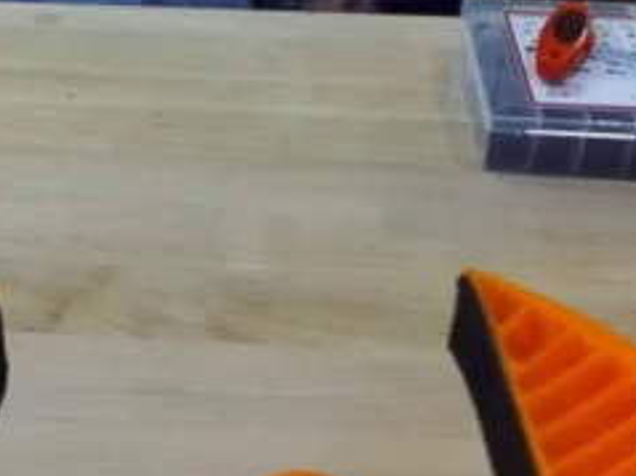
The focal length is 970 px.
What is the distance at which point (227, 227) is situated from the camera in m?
0.464

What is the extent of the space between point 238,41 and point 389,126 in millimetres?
129

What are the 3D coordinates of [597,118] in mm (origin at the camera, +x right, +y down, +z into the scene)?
(138, -60, 501)

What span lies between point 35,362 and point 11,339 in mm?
18

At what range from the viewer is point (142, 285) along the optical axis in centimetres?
42.6

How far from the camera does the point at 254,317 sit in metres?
0.417

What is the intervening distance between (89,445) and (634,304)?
0.804 ft

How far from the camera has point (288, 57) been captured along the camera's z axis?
599mm

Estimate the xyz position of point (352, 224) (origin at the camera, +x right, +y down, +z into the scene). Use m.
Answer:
(0.016, -0.006, 0.474)

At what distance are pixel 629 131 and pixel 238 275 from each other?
212mm

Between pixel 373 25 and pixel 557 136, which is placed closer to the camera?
pixel 557 136

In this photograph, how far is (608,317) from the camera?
43.7 cm

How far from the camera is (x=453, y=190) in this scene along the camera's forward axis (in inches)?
19.79

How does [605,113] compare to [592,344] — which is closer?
[592,344]

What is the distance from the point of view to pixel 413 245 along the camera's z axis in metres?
0.465

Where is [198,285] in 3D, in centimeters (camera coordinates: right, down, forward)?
(-5.3, 2.1, 42.9)

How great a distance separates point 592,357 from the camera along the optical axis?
15.5 centimetres

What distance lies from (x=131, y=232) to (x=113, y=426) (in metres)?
0.118

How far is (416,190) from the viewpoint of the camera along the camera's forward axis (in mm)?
500

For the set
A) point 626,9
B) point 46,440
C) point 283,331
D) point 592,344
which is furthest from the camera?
point 626,9

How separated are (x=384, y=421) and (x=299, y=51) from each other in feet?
0.974

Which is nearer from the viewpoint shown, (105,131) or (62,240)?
(62,240)

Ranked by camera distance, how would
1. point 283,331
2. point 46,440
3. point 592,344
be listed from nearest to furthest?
point 592,344 < point 46,440 < point 283,331
